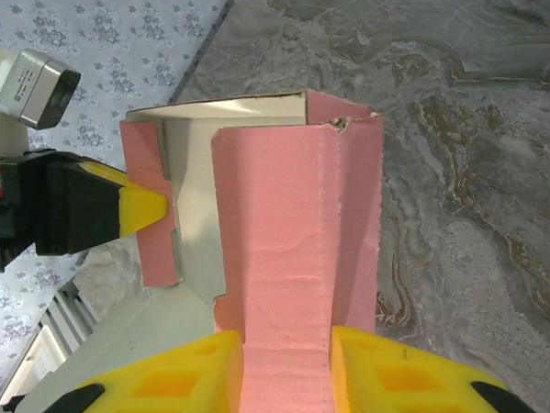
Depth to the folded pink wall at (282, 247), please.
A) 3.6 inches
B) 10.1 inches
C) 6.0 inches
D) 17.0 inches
A
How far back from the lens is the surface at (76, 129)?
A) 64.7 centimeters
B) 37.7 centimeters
A
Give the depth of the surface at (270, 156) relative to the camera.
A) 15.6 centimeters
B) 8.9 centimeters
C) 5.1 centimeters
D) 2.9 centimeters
B
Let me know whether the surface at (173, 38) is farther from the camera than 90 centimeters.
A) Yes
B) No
B
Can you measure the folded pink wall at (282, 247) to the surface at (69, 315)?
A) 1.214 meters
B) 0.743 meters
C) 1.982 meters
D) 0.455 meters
B
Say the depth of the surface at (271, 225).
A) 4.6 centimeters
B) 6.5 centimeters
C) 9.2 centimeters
C
